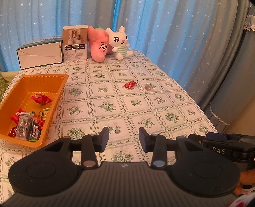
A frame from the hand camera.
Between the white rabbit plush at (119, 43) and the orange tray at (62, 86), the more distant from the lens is the white rabbit plush.
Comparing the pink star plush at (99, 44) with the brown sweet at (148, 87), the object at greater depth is the pink star plush.
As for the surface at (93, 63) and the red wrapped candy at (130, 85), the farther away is the surface at (93, 63).
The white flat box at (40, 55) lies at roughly 468 mm from the camera.
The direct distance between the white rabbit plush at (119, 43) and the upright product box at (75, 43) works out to 235 mm.
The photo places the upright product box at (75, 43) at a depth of 521 mm.
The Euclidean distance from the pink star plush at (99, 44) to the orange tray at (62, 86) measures 366 mm.
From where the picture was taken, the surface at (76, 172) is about 50 mm away.
